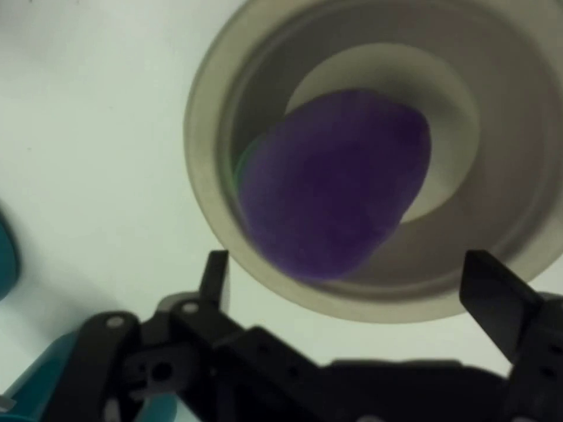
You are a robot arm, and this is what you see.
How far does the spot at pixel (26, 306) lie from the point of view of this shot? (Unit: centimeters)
about 31.3 centimeters

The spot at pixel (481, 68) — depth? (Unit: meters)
about 0.175 meters

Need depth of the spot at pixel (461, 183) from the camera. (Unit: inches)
about 7.9 inches

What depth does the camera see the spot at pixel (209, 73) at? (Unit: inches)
about 6.7 inches

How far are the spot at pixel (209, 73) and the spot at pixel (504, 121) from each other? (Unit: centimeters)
about 12.1 centimeters

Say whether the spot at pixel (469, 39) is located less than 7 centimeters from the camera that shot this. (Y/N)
N

